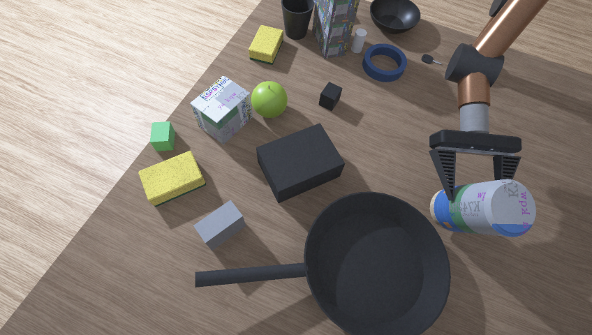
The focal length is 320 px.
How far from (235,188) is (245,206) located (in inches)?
1.71

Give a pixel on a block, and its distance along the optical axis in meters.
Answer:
(330, 96), 0.672 meters

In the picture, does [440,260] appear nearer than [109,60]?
Yes

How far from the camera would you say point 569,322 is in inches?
20.86

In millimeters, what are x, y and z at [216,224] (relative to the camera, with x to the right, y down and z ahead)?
(-130, 93, 517)

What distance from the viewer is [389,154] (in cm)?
66.0

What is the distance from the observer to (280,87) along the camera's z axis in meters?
0.645

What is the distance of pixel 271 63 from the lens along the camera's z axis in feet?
2.467

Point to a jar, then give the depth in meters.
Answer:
(486, 209), 0.432 meters

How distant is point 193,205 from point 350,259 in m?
0.303

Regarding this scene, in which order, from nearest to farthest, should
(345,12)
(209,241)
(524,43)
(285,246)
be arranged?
(209,241) → (285,246) → (345,12) → (524,43)

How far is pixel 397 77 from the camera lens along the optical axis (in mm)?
745

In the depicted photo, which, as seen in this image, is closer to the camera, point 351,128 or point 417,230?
point 417,230

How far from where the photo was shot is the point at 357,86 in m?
0.739

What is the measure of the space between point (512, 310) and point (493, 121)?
1.305ft

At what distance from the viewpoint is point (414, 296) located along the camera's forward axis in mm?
532

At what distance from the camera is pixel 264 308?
1.693 ft

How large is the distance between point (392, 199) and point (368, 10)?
570 millimetres

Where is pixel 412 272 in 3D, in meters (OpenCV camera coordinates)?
(0.202, 0.182, 0.550)

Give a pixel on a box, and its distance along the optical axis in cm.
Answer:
[223, 109], 59.4 cm
